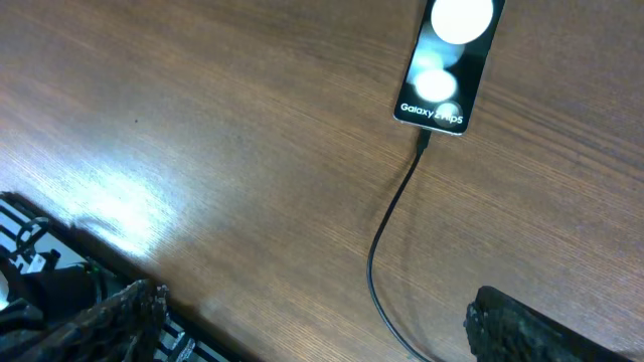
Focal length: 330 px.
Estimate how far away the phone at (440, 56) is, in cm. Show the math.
Physical span ≈ 6.9 cm
Opposite edges: (414, 49), (482, 69)
Span in the image = √((482 − 414)² + (69 − 49)²) = 71 px
Depth = focal length × physical span / span in the image = 330 × 6.9 / 71 = 32.1 cm
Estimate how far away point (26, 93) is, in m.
0.445
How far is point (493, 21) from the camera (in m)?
0.320
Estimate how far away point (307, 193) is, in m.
0.345
